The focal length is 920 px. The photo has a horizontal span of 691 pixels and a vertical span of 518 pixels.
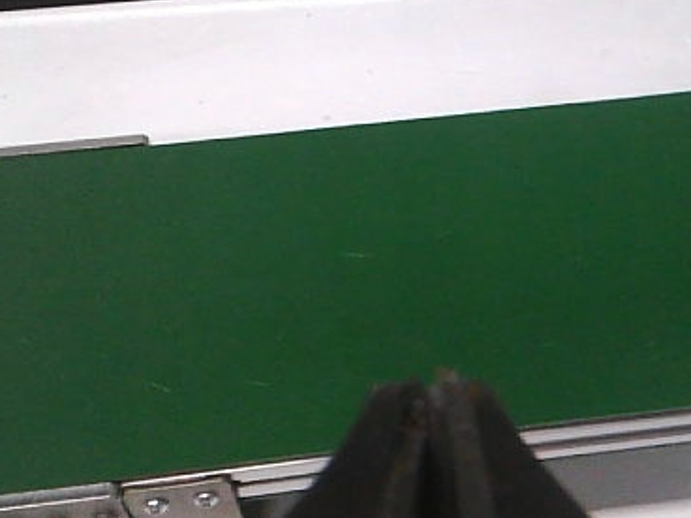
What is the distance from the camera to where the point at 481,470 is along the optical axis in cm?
8.4

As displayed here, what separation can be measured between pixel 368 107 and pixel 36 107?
17.6 cm

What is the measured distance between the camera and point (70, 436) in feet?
1.005

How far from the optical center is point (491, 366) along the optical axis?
30.9 cm

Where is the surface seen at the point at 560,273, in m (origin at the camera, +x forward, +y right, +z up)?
(0.330, 0.078, -0.005)

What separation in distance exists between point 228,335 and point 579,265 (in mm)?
129

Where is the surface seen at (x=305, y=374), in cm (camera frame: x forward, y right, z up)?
(31.4, -1.3, -3.9)

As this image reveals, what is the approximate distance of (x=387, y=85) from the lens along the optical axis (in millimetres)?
502

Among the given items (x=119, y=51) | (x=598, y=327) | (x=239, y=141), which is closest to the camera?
(x=598, y=327)

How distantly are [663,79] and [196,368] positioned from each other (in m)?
0.314

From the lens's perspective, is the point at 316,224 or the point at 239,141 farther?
the point at 239,141

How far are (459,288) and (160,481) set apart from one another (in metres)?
0.119

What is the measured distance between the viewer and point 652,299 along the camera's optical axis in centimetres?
32.0

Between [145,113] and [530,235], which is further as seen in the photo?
[145,113]

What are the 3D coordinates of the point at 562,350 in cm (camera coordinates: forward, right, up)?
(31.0, 7.4, -3.1)

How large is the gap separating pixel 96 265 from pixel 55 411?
60 mm

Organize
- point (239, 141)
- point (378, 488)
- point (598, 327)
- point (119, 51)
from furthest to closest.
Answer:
point (119, 51) → point (239, 141) → point (598, 327) → point (378, 488)

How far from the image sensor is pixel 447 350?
315mm

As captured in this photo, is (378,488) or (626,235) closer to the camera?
(378,488)

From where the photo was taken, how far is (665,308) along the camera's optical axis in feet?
1.041

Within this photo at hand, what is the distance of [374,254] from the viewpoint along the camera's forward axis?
1.126 ft

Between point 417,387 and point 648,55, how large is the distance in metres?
0.444

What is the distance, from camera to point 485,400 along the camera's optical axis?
0.098 m
